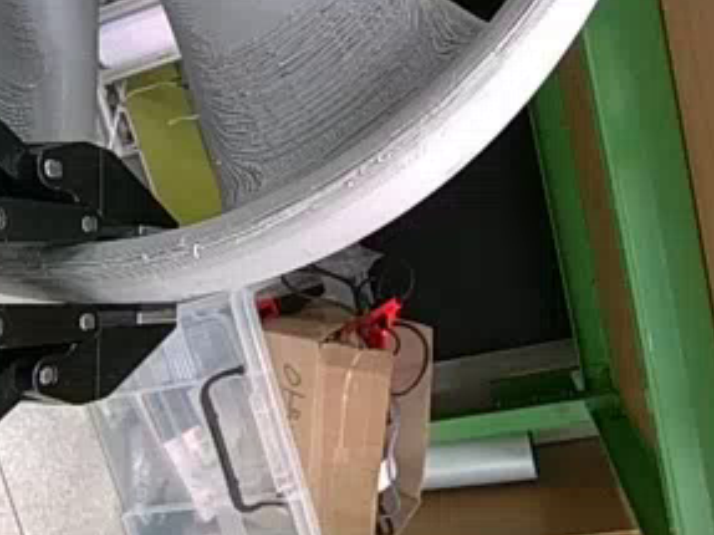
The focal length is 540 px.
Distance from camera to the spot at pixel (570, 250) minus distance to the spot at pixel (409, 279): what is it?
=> -28.3 centimeters.
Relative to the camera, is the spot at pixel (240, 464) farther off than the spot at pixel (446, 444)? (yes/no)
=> No.
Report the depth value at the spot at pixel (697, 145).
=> 38.4 centimeters.
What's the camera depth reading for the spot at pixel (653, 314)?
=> 43.6 centimeters.
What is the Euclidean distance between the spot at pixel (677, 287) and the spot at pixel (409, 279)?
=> 90.2 centimeters.
